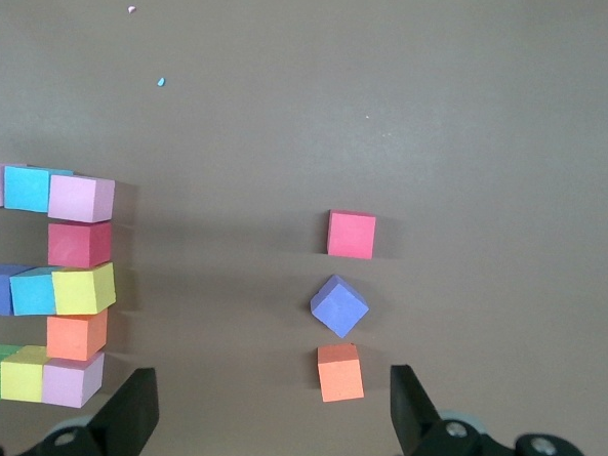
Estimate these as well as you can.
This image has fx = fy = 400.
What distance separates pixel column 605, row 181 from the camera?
0.586 metres
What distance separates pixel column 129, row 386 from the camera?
0.142 metres
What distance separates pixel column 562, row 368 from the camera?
0.624 metres
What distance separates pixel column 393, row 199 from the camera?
0.594 metres
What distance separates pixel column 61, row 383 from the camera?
0.570 metres
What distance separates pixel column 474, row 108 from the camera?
0.575 metres
